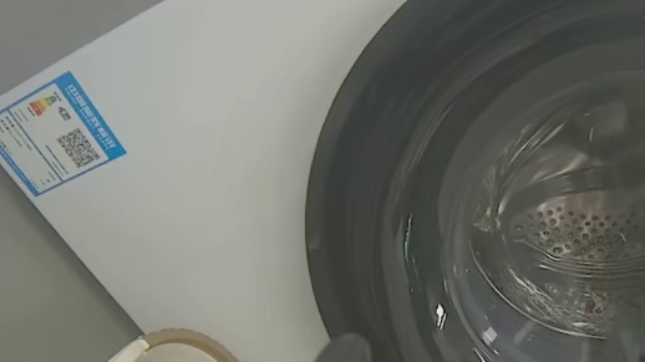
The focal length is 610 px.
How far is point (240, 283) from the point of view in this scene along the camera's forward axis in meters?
0.552

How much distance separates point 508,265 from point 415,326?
99 millimetres

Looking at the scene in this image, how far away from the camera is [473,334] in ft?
1.645

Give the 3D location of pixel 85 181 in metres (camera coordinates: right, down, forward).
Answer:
(-0.181, 0.002, 0.558)

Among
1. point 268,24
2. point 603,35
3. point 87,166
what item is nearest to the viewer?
point 603,35

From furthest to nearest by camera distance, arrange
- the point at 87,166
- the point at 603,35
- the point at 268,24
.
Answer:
1. the point at 87,166
2. the point at 268,24
3. the point at 603,35

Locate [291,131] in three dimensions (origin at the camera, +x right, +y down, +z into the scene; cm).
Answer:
(-2.0, -3.5, 47.0)

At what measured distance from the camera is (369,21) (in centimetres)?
41.5

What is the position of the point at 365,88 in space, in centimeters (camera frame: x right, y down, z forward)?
(2.7, -5.7, 40.2)

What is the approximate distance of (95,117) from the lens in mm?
526

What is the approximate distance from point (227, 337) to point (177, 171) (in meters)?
0.162

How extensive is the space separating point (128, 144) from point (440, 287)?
10.21 inches

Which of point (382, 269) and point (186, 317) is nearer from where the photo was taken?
point (382, 269)

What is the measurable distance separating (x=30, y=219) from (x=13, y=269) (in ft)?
0.161

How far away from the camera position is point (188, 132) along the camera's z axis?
1.647ft

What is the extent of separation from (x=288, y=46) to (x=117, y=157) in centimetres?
17.6

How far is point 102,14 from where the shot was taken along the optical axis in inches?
30.40

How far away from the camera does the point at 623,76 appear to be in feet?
1.238

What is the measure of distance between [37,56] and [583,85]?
20.43 inches

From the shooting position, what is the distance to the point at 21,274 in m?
0.578

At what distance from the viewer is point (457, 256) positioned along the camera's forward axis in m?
0.488

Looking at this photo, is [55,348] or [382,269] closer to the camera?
[382,269]
